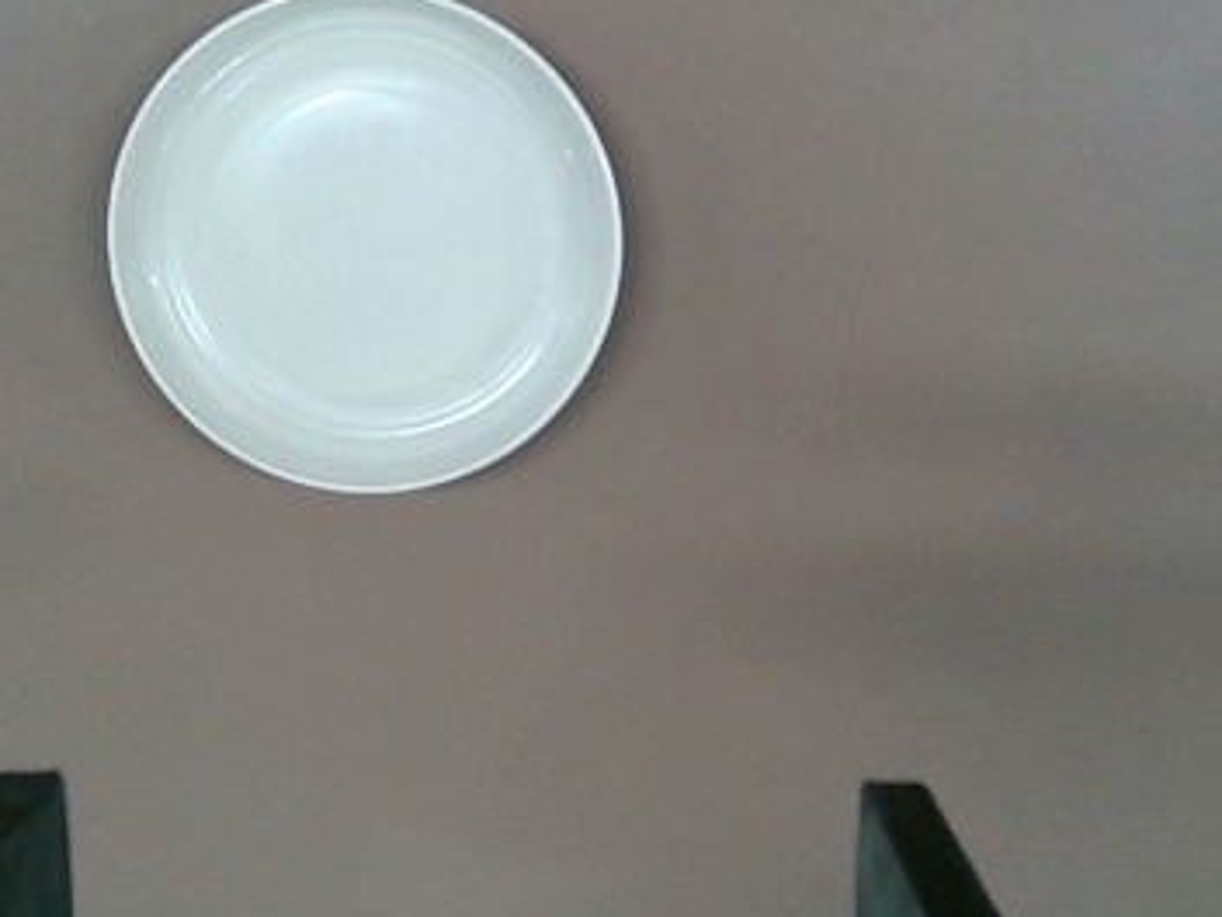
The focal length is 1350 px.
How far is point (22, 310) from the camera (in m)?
0.550
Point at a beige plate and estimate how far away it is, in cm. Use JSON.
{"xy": [366, 234], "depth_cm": 53.9}
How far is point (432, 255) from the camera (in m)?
0.541
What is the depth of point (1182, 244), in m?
0.549
